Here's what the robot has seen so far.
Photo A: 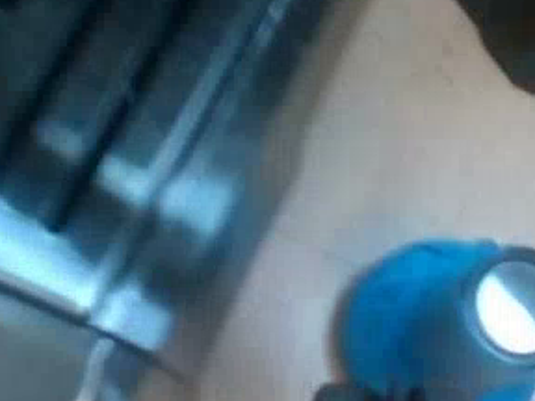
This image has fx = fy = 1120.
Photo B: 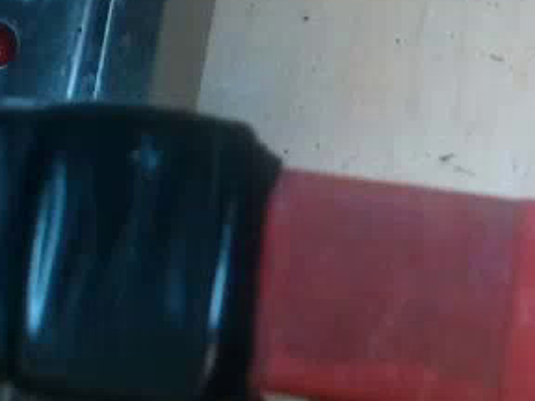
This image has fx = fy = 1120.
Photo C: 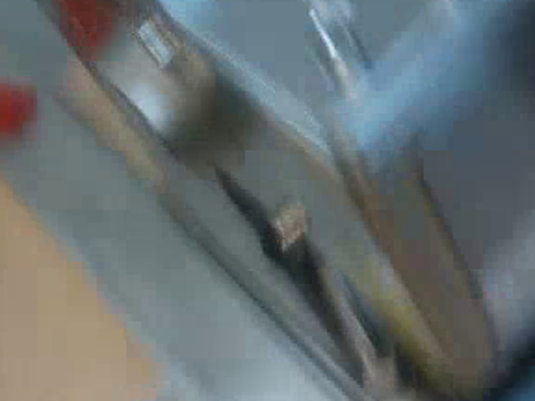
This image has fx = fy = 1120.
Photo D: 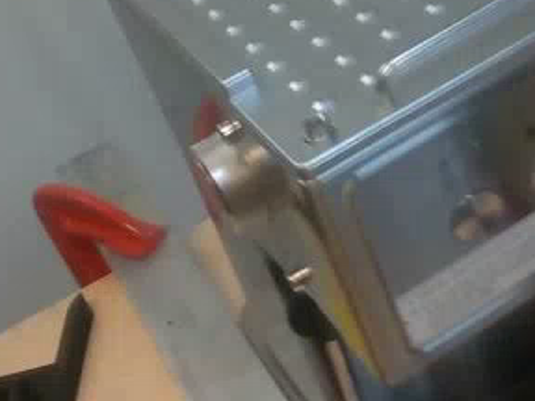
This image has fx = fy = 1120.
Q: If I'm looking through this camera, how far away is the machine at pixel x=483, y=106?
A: 13.3 in
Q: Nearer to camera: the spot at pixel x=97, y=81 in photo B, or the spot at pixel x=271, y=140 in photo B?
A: the spot at pixel x=97, y=81 in photo B
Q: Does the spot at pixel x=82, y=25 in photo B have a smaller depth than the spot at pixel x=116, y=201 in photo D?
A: yep
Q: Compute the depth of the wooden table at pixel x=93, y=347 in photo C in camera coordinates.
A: 23.2 in
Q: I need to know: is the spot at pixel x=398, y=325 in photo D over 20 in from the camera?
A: nope
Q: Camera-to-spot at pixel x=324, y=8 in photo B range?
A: 12.0 in
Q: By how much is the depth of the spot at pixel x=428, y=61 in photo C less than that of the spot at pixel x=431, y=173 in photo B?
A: 4.0 in
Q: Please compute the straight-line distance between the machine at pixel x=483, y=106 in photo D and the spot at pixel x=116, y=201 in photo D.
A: 20.6 in
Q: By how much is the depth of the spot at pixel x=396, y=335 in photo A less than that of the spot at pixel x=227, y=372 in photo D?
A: 15.9 in
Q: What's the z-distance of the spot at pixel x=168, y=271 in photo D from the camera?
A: 29.8 in
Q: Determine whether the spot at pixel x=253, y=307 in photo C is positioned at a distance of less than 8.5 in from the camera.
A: nope
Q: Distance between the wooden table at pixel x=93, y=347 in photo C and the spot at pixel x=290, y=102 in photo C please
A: 16.2 in
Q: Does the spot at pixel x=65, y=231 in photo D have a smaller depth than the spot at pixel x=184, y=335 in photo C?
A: nope
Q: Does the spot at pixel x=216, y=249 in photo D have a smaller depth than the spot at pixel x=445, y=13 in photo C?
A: nope
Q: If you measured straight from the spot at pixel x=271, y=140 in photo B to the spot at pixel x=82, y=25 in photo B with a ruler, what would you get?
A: 2.8 in
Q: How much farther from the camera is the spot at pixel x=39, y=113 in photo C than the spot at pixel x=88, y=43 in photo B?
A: 15.2 in
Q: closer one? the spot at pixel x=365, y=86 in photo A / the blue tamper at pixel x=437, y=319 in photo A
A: the blue tamper at pixel x=437, y=319 in photo A
